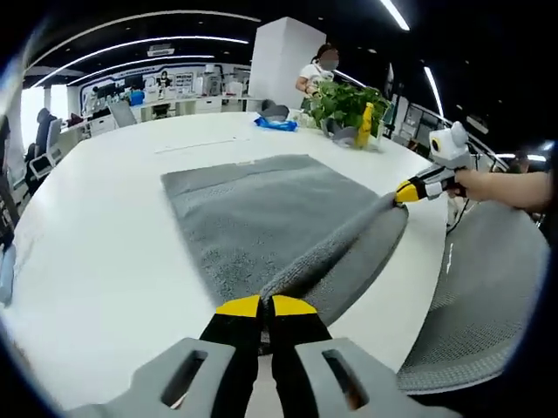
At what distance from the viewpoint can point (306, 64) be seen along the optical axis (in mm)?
2664

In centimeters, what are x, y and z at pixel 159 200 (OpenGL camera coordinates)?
(-16.4, 1.5, -23.4)

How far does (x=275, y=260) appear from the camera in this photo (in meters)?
0.178

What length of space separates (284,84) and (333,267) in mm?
3502

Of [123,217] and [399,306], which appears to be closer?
[399,306]

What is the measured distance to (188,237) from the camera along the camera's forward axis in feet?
0.613

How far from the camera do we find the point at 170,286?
0.454ft

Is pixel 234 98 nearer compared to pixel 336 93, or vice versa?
pixel 336 93

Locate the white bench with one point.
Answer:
(96, 235)

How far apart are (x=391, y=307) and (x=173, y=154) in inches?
19.16

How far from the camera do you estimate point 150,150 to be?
15.40 inches

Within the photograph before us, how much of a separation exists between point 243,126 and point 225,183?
1.543 feet

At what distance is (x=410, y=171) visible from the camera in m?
0.604

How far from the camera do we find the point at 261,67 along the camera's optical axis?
2873 mm

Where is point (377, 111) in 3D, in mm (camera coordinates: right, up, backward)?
(469, 444, -638)

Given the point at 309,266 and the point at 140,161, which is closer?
the point at 309,266

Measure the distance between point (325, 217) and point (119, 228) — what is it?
0.280 m

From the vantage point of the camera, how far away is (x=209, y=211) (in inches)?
8.89
